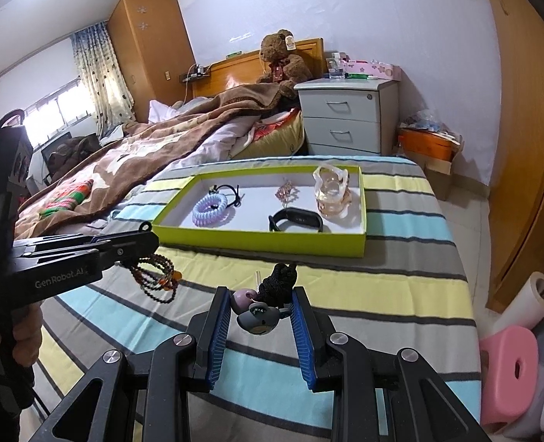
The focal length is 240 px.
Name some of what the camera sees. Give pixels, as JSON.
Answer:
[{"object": "bracelet", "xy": [159, 277]}]

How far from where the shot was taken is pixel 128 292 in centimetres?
25.1

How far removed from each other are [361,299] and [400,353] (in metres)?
0.138

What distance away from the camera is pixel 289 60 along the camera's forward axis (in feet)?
3.523

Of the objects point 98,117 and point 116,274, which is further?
point 98,117

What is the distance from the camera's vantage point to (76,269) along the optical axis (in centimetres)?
9.5

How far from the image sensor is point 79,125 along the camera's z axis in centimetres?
187.2

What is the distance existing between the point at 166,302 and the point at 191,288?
1.29 inches

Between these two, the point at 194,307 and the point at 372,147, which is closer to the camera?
the point at 194,307

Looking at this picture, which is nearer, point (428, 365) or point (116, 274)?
point (428, 365)

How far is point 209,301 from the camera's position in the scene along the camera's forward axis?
0.743ft

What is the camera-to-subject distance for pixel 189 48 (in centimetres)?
184.4

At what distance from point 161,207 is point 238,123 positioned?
68.8 cm

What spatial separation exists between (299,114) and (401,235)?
3.399 ft

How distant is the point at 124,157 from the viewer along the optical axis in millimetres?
959

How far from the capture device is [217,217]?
0.329 meters

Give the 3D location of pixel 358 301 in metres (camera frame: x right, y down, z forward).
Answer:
(0.079, 0.071, 0.197)

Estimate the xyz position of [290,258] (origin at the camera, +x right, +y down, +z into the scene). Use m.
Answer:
(0.020, 0.040, 0.254)
